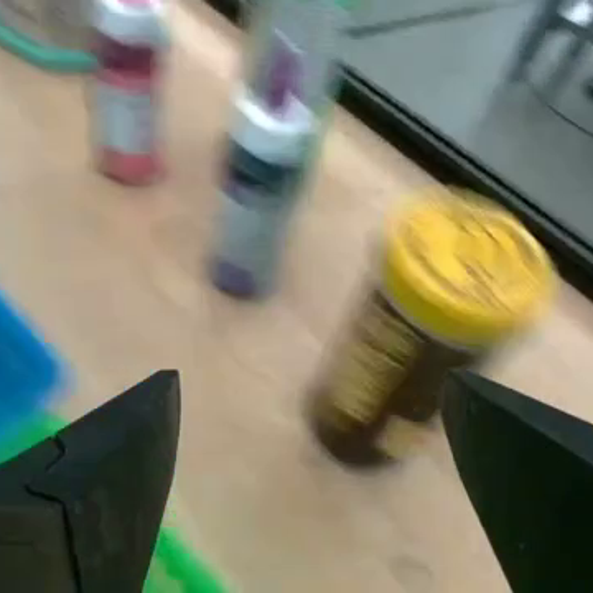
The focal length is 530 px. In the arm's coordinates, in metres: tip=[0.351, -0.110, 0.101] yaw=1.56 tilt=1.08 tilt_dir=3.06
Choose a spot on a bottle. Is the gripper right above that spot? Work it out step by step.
Bottle: at (126, 140)
Where the gripper would land: (253, 551)
Error right in the picture ≈ -0.073 m
Error up in the picture ≈ 0.192 m
Picture right, in the arm's axes = (cos(yaw), sin(yaw)) = (cos(1.56), sin(1.56)) = (0.011, 1.000)
Picture up, in the arm's axes = (-sin(yaw), cos(yaw)) = (-1.000, 0.011)
Move = error right × picture right + error up × picture up = -0.073 × (0.011, 1.000) + 0.192 × (-1.000, 0.011) = (-0.193, -0.071) m
New position = tip + move = (0.351, -0.110) + (-0.193, -0.071) = (0.158, -0.181) m
Distance to move = √((-0.193)² + (-0.071)²) = 0.206 m
Lined up (within 0.02 m)? 0.206 ≥ 0.02, so no
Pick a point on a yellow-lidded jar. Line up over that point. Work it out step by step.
Yellow-lidded jar: at (465, 285)
Where the gripper would land: (253, 551)
Error right in the picture ≈ 0.045 m
Error up in the picture ≈ 0.038 m
Picture right, in the arm's axes = (cos(yaw), sin(yaw)) = (cos(1.56), sin(1.56)) = (0.011, 1.000)
Picture up, in the arm's axes = (-sin(yaw), cos(yaw)) = (-1.000, 0.011)
Move = error right × picture right + error up × picture up = 0.045 × (0.011, 1.000) + 0.038 × (-1.000, 0.011) = (-0.038, 0.045) m
New position = tip + move = (0.351, -0.110) + (-0.038, 0.045) = (0.313, -0.065) m
Distance to move = √((-0.038)² + 0.045²) = 0.059 m
Already lined up (within 0.02 m)? 0.059 ≥ 0.02, so no
